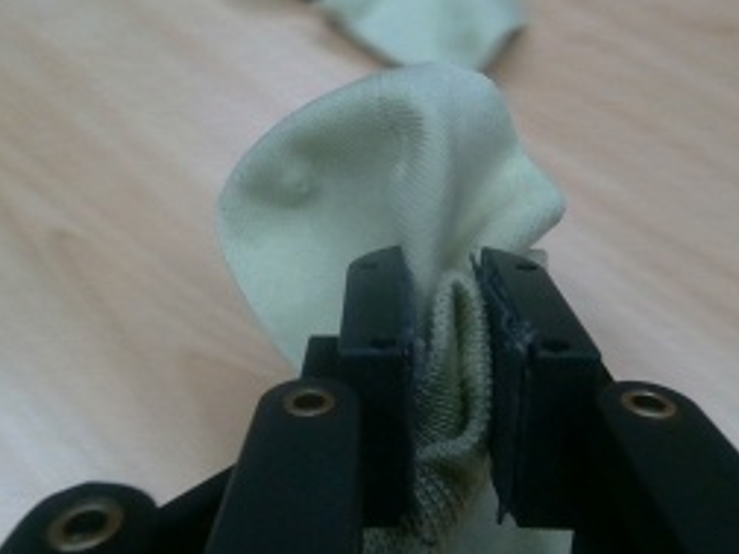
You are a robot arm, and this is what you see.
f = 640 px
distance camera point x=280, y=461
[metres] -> 0.062
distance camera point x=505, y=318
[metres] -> 0.084
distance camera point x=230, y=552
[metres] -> 0.051
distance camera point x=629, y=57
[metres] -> 0.233
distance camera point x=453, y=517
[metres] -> 0.084
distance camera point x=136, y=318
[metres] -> 0.182
